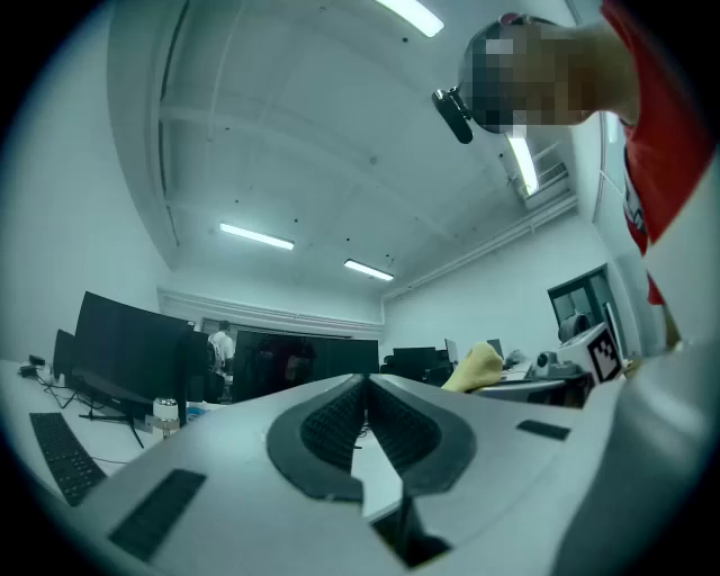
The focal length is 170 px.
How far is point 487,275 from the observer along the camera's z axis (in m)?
2.90

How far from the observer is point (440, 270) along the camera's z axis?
3.58m

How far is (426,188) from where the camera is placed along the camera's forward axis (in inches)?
95.98

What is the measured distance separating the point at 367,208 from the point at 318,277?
7.391 ft

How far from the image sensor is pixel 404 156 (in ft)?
6.56

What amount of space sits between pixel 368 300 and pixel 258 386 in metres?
4.49

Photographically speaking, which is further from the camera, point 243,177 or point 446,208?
point 446,208

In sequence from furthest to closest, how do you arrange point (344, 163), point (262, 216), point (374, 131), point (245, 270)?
point (245, 270)
point (262, 216)
point (344, 163)
point (374, 131)

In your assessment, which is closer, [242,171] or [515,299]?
[242,171]

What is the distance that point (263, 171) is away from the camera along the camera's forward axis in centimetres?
201.7

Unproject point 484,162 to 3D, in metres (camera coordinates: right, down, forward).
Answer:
(1.887, -1.946, 1.929)

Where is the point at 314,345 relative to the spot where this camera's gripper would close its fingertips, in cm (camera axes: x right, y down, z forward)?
(-21.0, 19.2, 57.1)

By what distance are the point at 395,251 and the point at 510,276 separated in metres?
2.42

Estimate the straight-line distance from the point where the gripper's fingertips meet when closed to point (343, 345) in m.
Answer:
0.68

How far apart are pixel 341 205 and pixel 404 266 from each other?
91.38 inches

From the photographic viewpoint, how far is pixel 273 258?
12.040 ft

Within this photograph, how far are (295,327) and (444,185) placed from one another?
4.20 meters

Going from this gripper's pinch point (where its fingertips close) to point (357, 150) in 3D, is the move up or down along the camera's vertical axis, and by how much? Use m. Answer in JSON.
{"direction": "up", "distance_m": 1.909}

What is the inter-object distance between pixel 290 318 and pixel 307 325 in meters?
0.46

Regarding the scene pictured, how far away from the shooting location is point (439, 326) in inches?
140.14

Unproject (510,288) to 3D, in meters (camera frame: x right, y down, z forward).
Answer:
(2.671, 0.010, 2.500)

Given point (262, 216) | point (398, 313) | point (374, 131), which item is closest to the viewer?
point (374, 131)

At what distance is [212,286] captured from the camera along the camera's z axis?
9.460 ft

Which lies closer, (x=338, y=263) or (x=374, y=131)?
(x=374, y=131)

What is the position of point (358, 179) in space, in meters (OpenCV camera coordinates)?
(-0.060, -1.639, 2.302)

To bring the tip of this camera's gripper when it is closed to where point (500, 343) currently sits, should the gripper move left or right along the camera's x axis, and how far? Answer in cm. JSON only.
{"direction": "right", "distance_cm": 224.4}

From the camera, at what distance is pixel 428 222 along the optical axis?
9.981 feet
